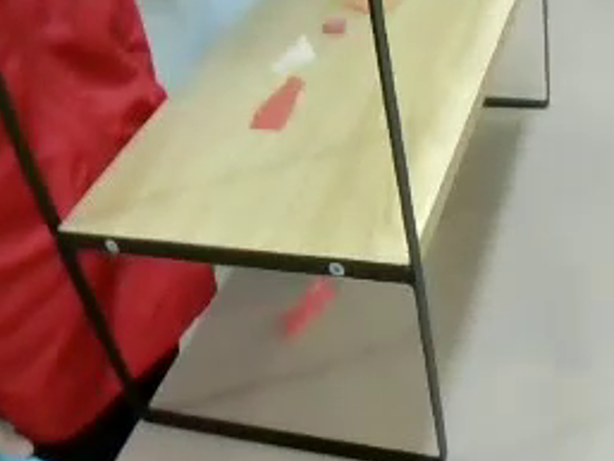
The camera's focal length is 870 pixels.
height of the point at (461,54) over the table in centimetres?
It's 16.2 centimeters up.

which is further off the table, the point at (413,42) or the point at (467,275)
It's the point at (413,42).

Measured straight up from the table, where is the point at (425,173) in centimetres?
It's 16.1 centimeters up.

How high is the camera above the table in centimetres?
The camera is at 41.9 centimeters.

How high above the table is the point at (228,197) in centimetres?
Its height is 16.2 centimeters.

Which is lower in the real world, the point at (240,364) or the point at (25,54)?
The point at (240,364) is lower.

